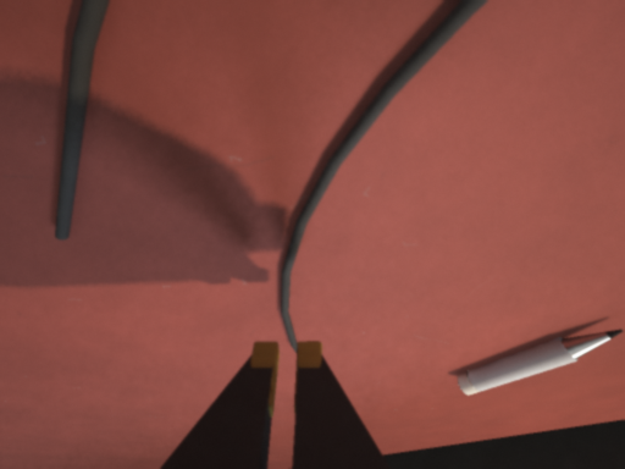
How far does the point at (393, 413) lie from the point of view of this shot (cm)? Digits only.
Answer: 26.9
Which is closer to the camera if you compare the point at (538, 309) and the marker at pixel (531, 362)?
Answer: point at (538, 309)
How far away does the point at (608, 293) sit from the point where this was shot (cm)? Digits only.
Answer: 13.5
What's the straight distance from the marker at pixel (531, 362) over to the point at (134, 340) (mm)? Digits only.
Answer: 221
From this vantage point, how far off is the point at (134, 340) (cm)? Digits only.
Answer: 15.2
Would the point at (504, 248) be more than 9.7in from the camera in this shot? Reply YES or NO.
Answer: NO
